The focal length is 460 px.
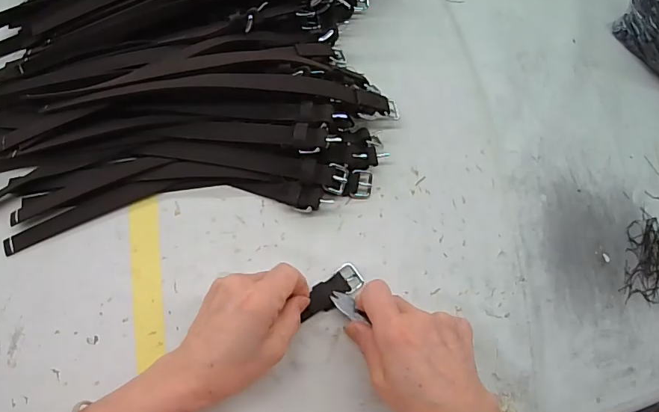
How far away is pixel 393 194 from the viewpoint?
15.21 inches

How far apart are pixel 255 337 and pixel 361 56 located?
28.7 centimetres

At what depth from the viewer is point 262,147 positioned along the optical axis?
36.1cm

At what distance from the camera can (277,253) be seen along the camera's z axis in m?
0.355

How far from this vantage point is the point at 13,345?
290 millimetres

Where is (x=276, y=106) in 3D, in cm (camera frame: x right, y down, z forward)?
(-4.1, -8.0, 36.4)

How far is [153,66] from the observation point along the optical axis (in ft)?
1.166

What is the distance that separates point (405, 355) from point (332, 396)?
0.081m

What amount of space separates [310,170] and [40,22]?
31.1 centimetres

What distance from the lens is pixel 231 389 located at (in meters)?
0.265

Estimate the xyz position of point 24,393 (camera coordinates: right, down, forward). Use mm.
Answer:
(-235, 142, 276)

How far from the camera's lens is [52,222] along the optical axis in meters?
0.330

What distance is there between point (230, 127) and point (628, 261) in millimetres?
430

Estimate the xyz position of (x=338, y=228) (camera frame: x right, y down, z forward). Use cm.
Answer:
(0.7, 1.8, 36.9)

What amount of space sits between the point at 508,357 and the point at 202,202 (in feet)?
0.944

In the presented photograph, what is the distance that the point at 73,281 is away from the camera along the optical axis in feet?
1.044

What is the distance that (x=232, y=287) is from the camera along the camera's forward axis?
0.275 meters

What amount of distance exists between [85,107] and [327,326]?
0.875 ft
